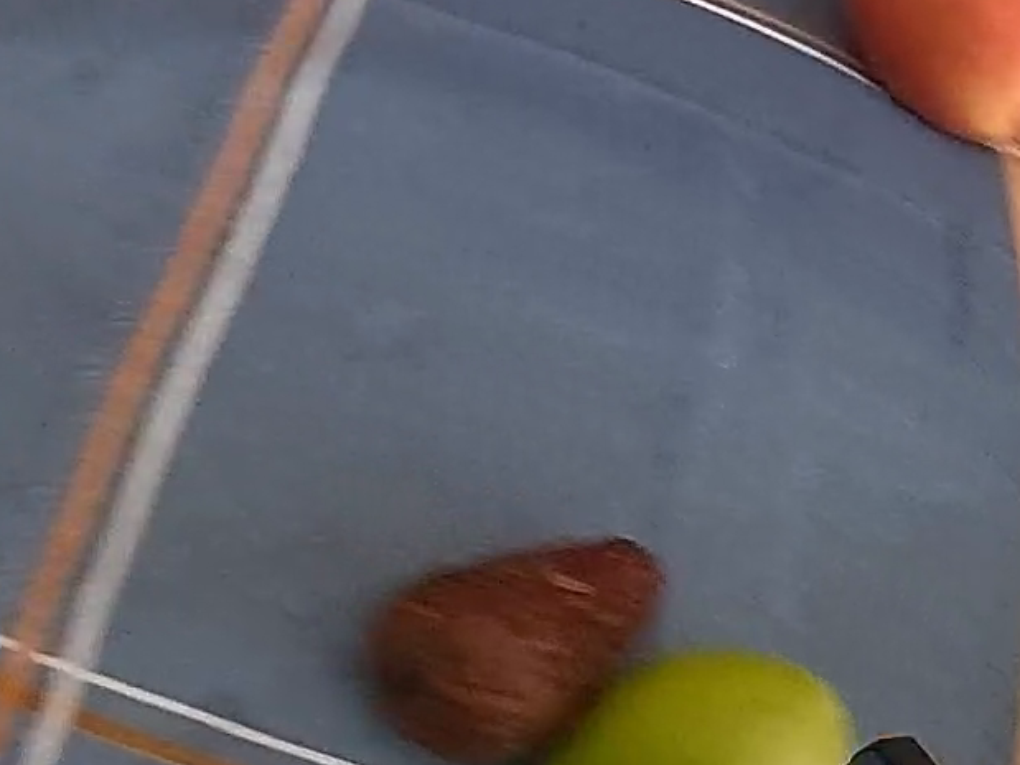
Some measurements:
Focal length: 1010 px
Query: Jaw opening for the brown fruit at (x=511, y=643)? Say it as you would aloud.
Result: Three centimetres
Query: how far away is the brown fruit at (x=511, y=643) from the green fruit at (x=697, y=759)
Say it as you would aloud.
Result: Three centimetres
